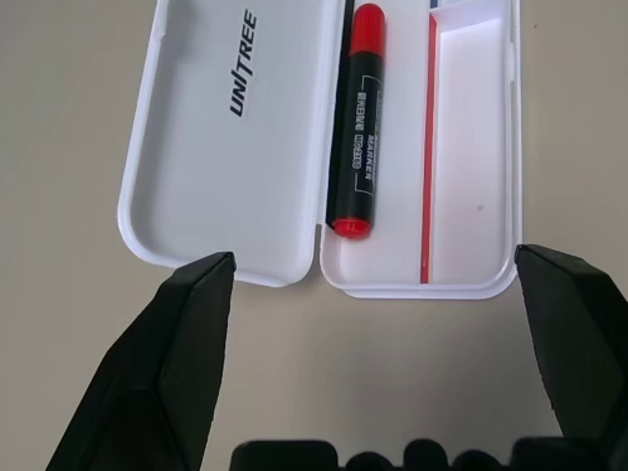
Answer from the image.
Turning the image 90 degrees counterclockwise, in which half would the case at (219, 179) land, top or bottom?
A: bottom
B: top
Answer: A
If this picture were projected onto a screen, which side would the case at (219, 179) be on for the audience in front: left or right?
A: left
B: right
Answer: A
